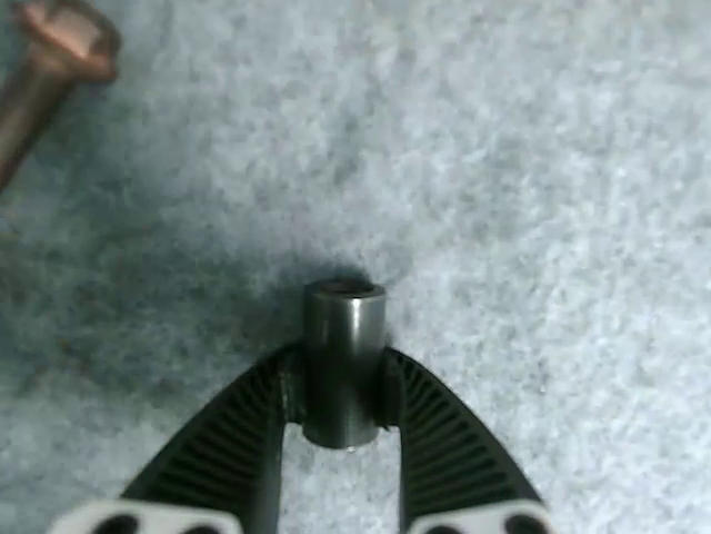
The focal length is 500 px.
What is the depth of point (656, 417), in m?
0.12
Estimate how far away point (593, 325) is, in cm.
11.7
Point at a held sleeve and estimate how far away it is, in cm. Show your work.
Pixel: (346, 317)
Opposite edges: (338, 448), (347, 277)
Size in pixels = √((347 - 338)² + (448 - 277)²) = 171 px
True size ≈ 3.7 cm
Depth = focal length · true size / size in pixels = 500 · 3.7 / 171 = 10.8 cm
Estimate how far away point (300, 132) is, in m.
0.11
